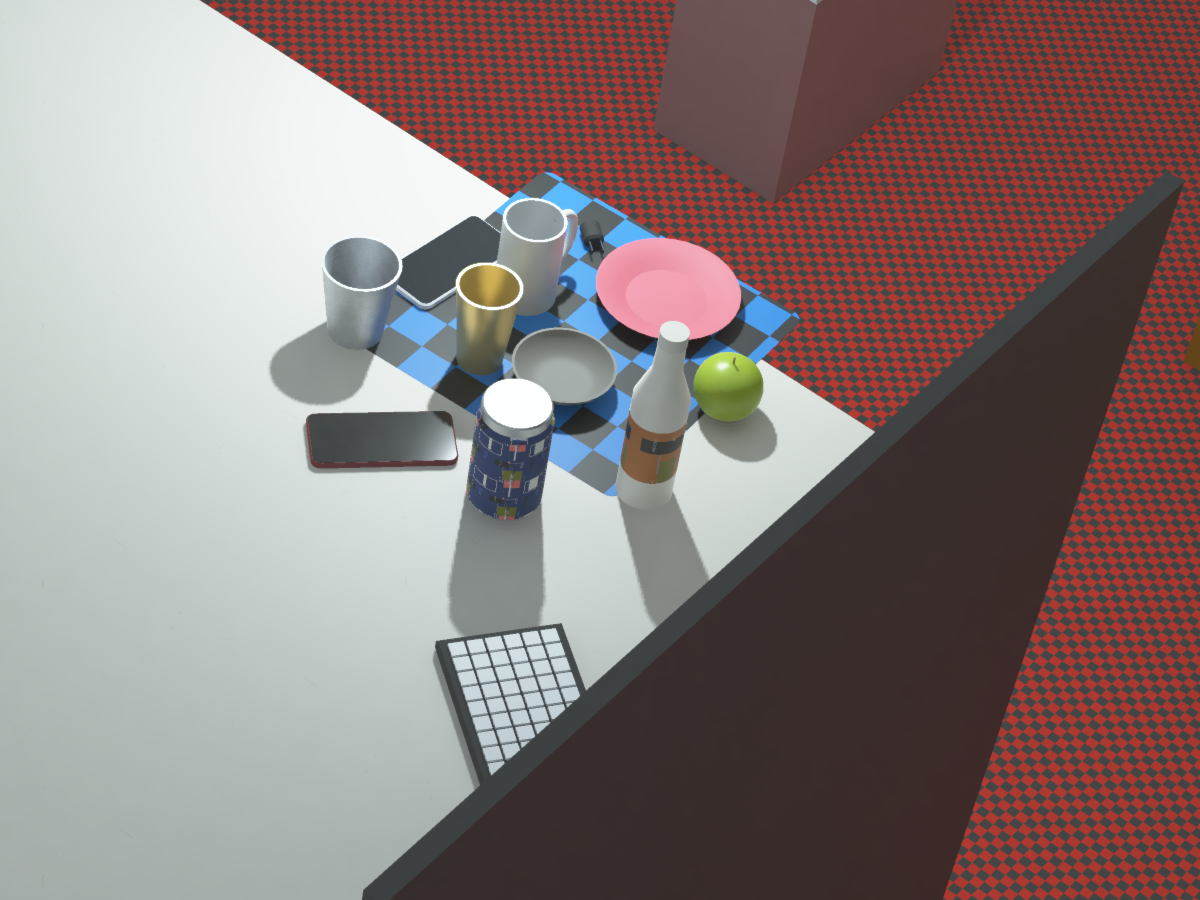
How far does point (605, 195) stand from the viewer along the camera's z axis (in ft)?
16.28

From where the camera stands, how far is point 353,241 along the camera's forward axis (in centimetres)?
354.3

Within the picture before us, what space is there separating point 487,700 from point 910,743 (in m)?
0.48

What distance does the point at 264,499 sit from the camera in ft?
11.16

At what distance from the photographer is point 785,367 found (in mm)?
4755

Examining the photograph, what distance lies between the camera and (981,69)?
17.320 ft

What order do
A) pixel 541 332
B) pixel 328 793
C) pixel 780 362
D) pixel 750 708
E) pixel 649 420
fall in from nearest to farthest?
pixel 750 708, pixel 328 793, pixel 649 420, pixel 541 332, pixel 780 362

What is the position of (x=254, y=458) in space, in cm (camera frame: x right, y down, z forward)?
(-35.7, 0.9, 343.9)

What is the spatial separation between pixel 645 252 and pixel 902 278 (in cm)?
127.1

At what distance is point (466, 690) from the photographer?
3.24 metres

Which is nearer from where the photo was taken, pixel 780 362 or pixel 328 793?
pixel 328 793

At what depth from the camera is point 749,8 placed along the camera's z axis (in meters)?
4.80

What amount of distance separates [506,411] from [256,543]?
286 mm

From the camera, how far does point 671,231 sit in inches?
193.87

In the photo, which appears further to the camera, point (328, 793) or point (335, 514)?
point (335, 514)

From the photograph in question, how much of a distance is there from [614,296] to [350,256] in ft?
0.99

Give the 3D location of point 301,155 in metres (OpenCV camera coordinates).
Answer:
(-0.338, -0.333, 3.770)
